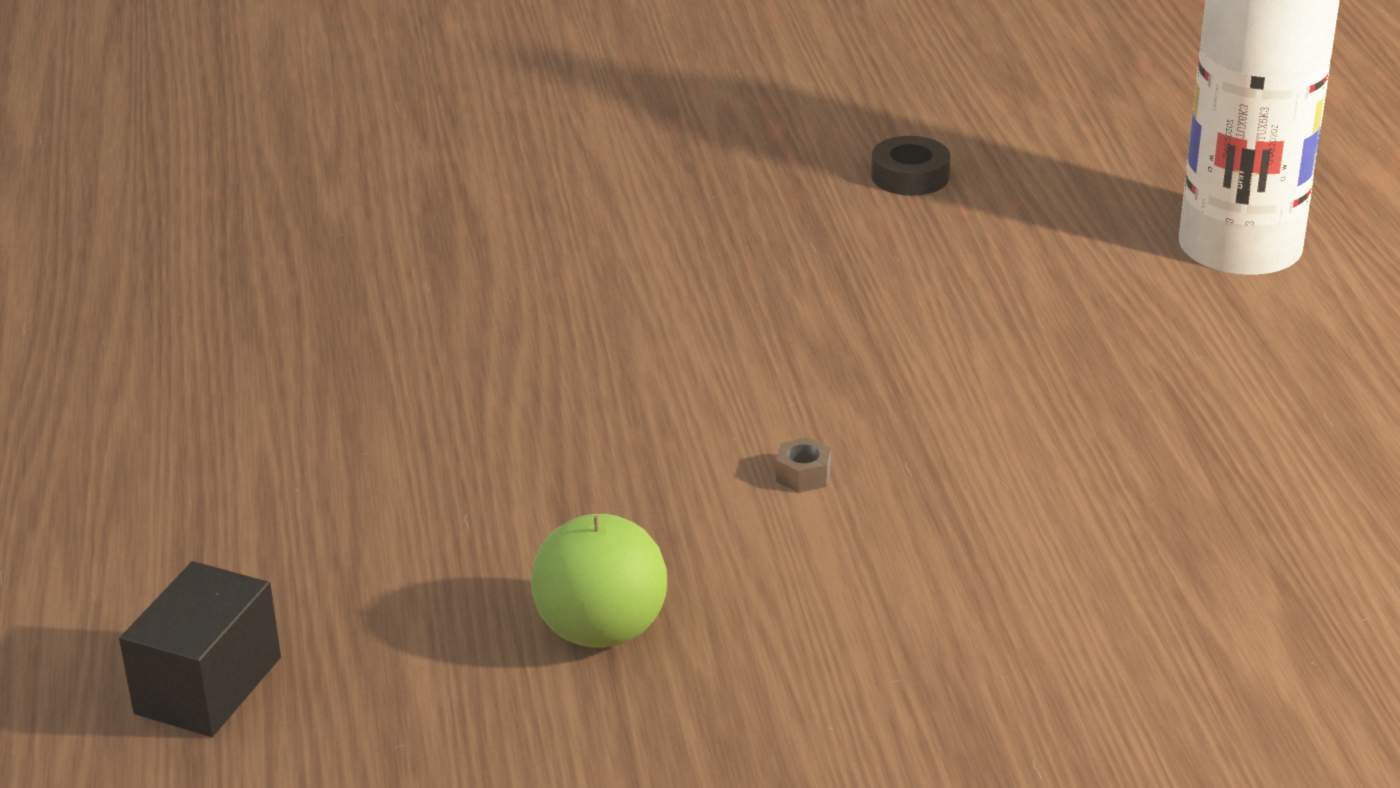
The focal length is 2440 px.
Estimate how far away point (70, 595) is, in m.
1.444
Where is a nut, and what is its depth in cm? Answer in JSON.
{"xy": [803, 464], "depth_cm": 151.3}
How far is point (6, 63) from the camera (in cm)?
202.5
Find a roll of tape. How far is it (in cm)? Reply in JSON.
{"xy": [910, 165], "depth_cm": 182.1}
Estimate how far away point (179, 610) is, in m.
1.341
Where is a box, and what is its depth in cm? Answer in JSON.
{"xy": [200, 648], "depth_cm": 131.4}
